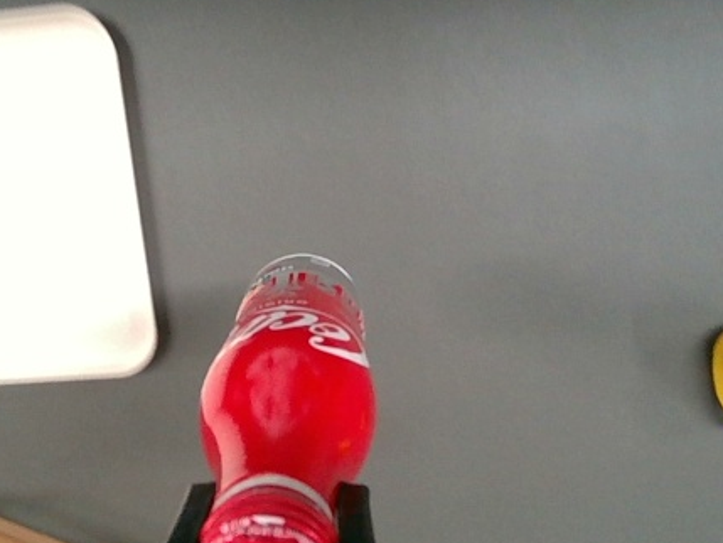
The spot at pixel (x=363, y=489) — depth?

14.4 centimetres

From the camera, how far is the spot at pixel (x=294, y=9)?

45.1 centimetres

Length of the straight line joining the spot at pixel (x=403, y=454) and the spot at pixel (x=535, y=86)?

29.1 centimetres

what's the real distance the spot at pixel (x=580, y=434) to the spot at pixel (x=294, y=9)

38.2 centimetres

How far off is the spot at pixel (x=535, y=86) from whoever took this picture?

46.6 centimetres

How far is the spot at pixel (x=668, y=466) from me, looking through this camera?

52.3 centimetres

